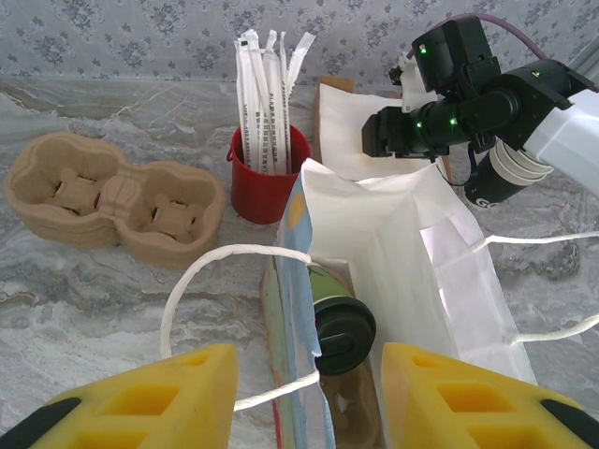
Measured from the camera, the farther of the marbled grey table at pixel (94, 309) and the paper bag at pixel (402, 253) is the marbled grey table.
In camera coordinates, the moulded pulp carrier at pixel (112, 201) has a depth of 38.2 centimeters.
The true width of the moulded pulp carrier at pixel (112, 201) is 10.9 centimeters.
